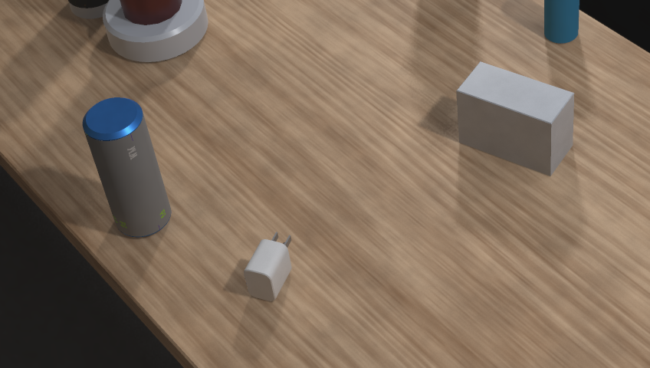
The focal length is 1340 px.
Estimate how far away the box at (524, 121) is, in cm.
124.2
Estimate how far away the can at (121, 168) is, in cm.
118.1
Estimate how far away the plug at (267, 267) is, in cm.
118.4
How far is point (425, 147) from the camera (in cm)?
127.3
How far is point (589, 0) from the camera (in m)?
1.75
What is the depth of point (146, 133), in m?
1.17
